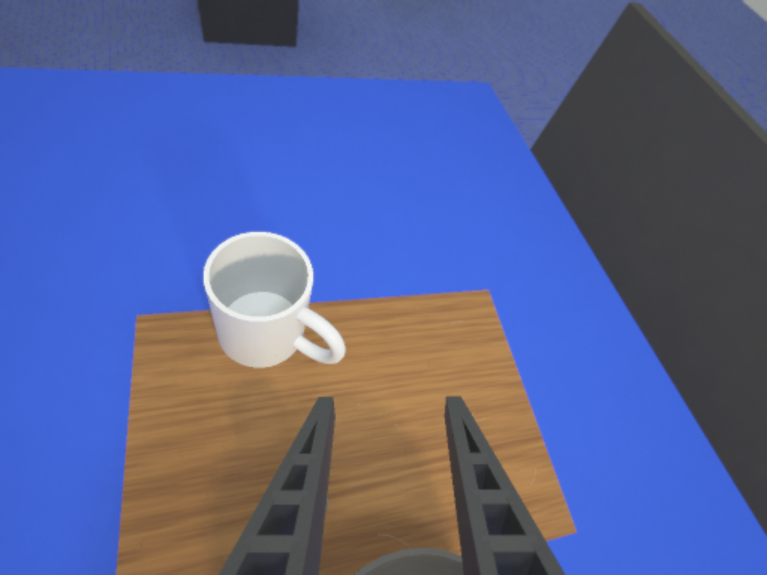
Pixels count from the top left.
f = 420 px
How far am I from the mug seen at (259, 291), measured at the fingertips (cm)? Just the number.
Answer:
23.8
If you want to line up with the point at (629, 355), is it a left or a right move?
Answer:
right
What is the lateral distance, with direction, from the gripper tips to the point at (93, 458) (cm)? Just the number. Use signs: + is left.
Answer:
18.2
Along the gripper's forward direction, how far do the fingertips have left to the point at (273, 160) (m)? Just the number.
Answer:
0.335
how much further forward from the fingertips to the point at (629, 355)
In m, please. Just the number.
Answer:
0.218
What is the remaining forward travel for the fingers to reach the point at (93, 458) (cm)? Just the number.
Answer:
7.6
